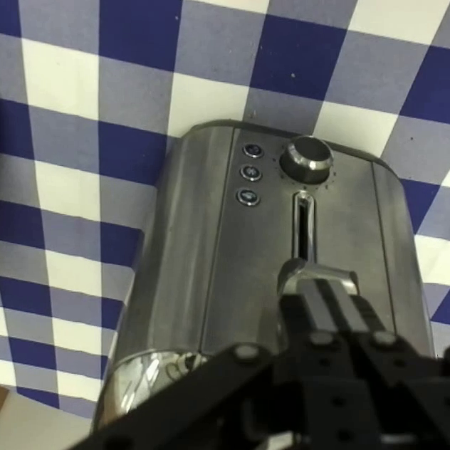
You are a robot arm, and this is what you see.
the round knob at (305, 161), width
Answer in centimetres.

About 2.5 centimetres

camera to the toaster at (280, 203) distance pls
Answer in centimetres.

About 25.9 centimetres

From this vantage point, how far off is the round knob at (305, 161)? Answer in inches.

About 10.5 inches

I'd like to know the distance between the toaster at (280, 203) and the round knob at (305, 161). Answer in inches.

About 1.1 inches

